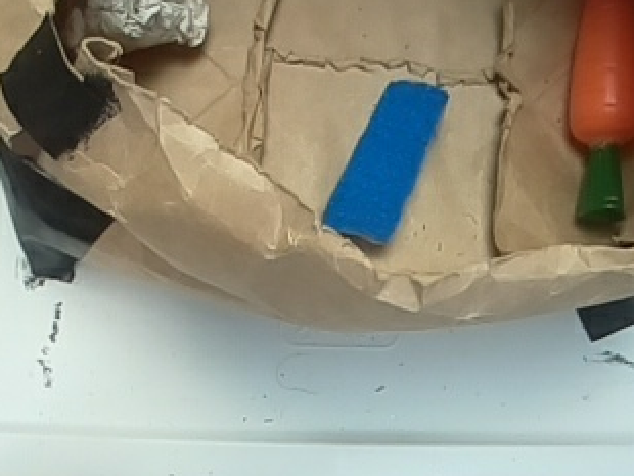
What depth would a depth sensor at the camera report for point (262, 229)?
roughly 16.5 cm
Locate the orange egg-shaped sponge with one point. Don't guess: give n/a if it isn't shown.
n/a
Compute the depth of the blue sponge in camera coordinates. Don't guess: give n/a if it isn't shown.
roughly 27.8 cm
Point (383, 383) from point (256, 129), distance?
roughly 11.9 cm
